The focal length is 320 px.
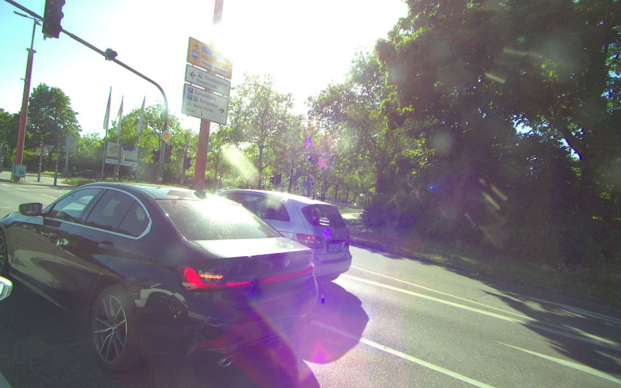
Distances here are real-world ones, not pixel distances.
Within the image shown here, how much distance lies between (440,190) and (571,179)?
532 cm

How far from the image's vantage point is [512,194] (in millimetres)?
14262

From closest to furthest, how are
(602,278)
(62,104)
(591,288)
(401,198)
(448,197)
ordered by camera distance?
(591,288) < (602,278) < (448,197) < (401,198) < (62,104)

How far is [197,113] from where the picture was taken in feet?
42.1

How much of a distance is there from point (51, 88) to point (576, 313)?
7310 cm

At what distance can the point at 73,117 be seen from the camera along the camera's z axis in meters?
56.4

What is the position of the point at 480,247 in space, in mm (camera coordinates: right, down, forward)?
(6626, 1706, 12571)

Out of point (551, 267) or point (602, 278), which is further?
point (551, 267)

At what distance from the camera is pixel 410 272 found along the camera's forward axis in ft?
28.8

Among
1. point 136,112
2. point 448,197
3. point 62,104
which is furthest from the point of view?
point 62,104

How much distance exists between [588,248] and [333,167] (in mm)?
21871

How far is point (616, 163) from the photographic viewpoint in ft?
32.6

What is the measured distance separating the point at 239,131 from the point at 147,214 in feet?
104

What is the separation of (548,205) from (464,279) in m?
7.41

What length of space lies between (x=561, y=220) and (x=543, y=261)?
6.56 feet

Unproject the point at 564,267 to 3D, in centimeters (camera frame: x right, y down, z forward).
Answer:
(827, 205, 1045)

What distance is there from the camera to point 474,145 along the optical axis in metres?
11.9

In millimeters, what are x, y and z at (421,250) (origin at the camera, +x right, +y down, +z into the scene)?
(4209, 1778, 12275)

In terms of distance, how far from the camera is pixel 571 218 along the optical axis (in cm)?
1168

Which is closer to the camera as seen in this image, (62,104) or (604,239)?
(604,239)

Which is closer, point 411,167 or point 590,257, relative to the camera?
point 590,257

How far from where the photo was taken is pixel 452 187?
16.4 metres

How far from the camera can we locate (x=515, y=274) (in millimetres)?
9619
